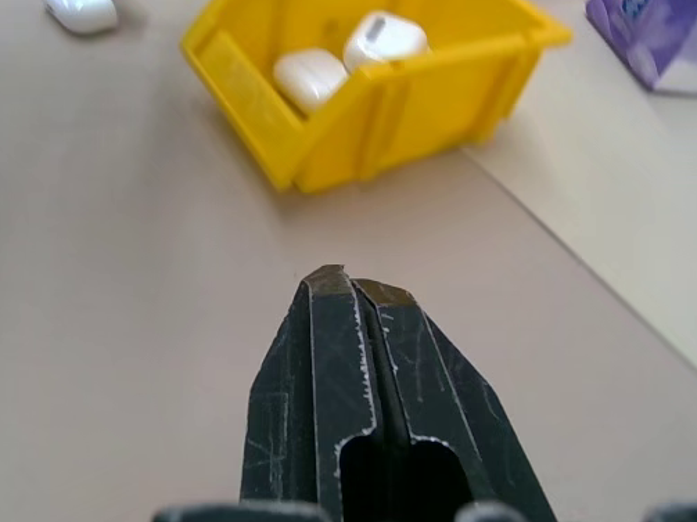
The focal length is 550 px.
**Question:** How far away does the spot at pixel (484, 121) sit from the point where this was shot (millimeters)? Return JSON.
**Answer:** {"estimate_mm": 299}

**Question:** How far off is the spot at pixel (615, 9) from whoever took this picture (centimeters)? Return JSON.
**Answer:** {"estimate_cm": 44.9}

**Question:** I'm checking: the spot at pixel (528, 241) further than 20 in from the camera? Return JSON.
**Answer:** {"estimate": false}

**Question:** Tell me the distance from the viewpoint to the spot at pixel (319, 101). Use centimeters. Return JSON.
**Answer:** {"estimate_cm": 28.9}

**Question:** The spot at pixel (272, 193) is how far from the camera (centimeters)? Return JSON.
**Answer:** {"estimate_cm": 27.2}

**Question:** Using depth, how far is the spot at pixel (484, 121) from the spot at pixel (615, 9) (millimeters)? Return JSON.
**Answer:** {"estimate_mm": 242}

